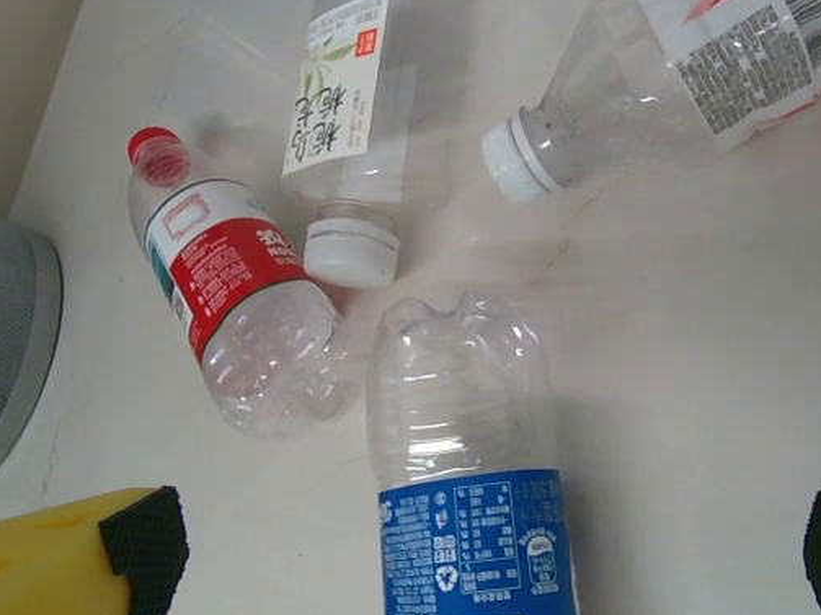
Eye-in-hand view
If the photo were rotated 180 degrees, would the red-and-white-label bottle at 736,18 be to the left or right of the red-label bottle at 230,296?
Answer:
Left
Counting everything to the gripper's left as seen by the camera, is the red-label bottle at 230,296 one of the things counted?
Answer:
Yes
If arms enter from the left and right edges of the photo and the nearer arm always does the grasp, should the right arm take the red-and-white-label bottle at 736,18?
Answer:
Yes
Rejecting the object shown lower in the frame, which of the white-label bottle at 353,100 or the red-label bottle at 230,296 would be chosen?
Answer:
The white-label bottle
